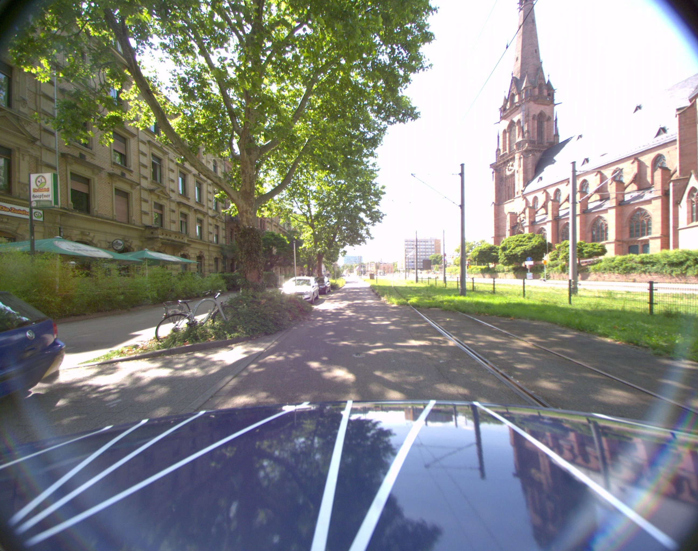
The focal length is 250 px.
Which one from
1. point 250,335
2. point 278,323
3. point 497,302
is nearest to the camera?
point 250,335

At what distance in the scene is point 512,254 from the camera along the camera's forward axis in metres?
42.3

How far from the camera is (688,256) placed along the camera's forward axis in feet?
72.5

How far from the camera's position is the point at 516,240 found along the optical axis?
43.7m

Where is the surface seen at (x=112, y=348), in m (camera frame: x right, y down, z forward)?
(-5.54, 1.62, 5.71)

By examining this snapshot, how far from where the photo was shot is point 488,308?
30.9 ft

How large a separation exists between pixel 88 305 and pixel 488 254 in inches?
2319

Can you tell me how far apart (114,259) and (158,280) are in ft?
6.24

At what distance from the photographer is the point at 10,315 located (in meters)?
2.92

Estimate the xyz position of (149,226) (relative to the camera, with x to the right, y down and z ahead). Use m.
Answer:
(-15.26, -3.91, 18.65)

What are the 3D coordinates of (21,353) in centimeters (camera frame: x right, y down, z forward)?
(-363, 83, 270)

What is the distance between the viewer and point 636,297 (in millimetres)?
13778

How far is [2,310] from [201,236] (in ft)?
84.3

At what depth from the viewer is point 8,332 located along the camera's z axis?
286 centimetres

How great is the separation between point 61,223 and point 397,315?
1804 centimetres

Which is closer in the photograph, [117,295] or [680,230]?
[117,295]

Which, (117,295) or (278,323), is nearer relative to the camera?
(278,323)

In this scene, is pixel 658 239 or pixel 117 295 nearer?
pixel 117 295

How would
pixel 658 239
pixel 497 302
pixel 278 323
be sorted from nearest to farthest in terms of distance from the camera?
1. pixel 278 323
2. pixel 497 302
3. pixel 658 239

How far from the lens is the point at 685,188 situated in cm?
2713

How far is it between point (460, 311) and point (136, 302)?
45.1 feet

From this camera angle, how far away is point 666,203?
1364 inches

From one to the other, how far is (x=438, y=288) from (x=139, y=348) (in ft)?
69.7
